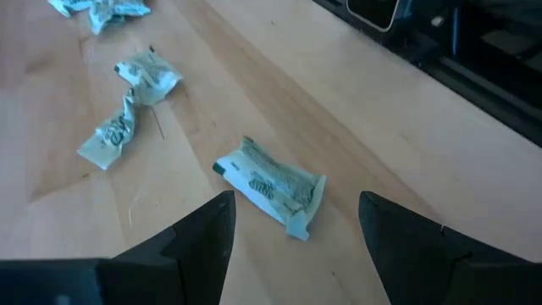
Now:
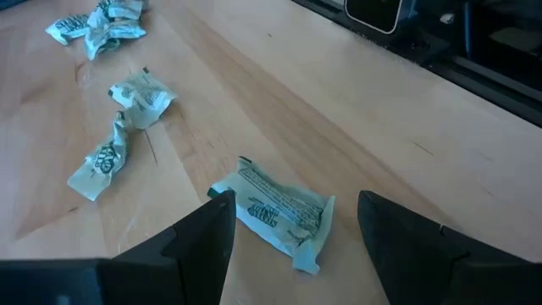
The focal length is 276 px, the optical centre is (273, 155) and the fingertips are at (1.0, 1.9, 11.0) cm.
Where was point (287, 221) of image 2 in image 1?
[283, 195]
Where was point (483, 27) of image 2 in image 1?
[474, 29]
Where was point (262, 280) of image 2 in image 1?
[259, 243]
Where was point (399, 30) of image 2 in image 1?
[394, 29]
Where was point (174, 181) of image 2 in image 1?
[180, 155]
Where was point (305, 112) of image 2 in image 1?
[304, 101]
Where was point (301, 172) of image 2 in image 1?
[298, 154]
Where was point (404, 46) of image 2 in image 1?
[397, 43]
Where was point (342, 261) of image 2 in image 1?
[329, 230]
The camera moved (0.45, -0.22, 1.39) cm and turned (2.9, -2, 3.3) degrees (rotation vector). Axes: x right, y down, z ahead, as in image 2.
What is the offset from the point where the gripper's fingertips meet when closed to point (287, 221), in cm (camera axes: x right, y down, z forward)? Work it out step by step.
Same point in image 1: (283, 195)
Lens distortion: small
Corrected for the turn = (283, 195) rotated by (-2.9, 2, -3.3) degrees = (296, 209)
Disparity in y = 209 - 221 = -12 px
Pixels from centre = 209 - 155 = 54 px
Depth = (focal length * move down - pixels from centre * move ahead) / disparity = (276 * (-0.22) - 54 * 1.39) / (-12) = (-60.72 - 75.06) / (-12) = -135.78 / (-12) = 11.3 cm
Right of the camera = (x - centre x) * depth / focal length = (287 - 273) * 11.3 / 276 = 0.6 cm
Down from the camera = (y - centre y) * depth / focal length = (221 - 155) * 11.3 / 276 = 2.7 cm
Offset = (right, down, depth) - fingertips = (0.6, 2.7, 11.3) - (1.0, 1.9, 11.0) = (-0.4, 0.8, 0.3) cm
Between the fingers? yes
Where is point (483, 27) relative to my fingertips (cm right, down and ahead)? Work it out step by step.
Same point in image 1: (474, 29)
Lens distortion: small, but the point shifts too little to triangulate reliably
Depth by eye ~ 15.2 cm
Right of the camera = (x - centre x) * depth / focal length = (483 - 273) * 15.2 / 276 = 11.6 cm
Down from the camera = (y - centre y) * depth / focal length = (27 - 155) * 15.2 / 276 = -7.0 cm
Offset = (right, down, depth) - fingertips = (11.6, -7.0, 15.2) - (1.0, 1.9, 11.0) = (10.6, -8.9, 4.2) cm
Between the fingers? no
